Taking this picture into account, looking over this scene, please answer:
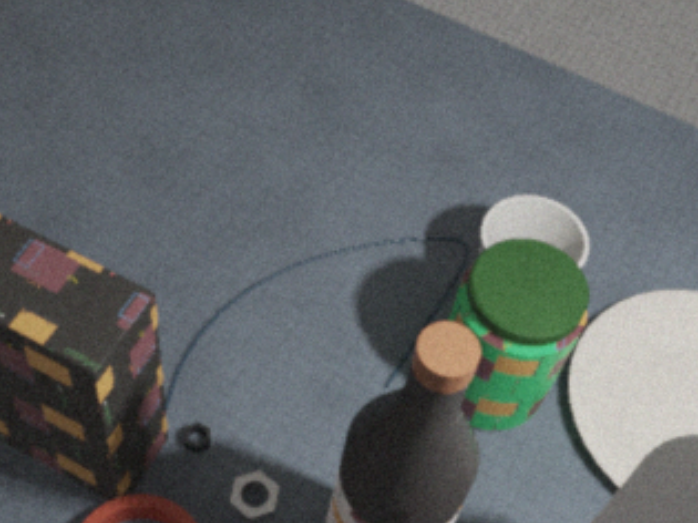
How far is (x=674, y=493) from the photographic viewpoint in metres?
0.539

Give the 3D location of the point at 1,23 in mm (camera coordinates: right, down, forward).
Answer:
(-332, -228, 1026)

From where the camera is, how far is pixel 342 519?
2.151 ft

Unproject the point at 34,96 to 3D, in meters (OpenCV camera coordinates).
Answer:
(-0.286, -0.150, 0.979)

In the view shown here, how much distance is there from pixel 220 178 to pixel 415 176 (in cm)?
17.1

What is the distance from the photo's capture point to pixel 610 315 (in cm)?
88.4

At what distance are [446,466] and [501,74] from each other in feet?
1.824

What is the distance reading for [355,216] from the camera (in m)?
0.938

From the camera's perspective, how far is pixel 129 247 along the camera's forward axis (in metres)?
0.897

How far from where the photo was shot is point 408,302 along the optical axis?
35.18 inches

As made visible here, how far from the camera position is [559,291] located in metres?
0.743

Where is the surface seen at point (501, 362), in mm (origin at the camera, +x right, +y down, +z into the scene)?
(103, 69, 748)

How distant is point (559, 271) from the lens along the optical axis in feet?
2.469

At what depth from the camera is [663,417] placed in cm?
85.3
